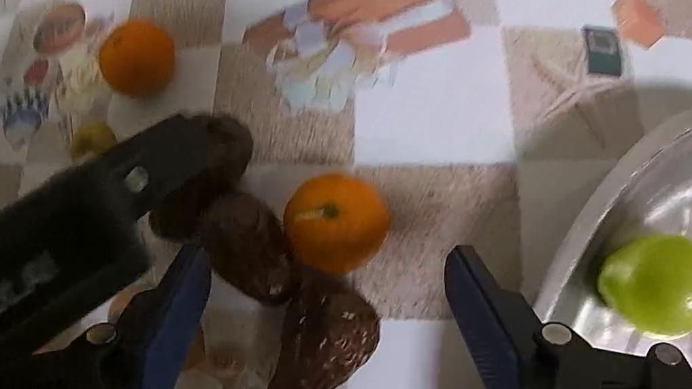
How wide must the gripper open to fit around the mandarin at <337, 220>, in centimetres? My estimate is 3.6 cm.
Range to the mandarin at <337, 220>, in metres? I'd estimate 0.136 m.
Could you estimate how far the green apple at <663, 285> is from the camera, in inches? Estimated at 4.0 in.
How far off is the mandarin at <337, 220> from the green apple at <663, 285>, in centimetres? Close to 12.0 cm.
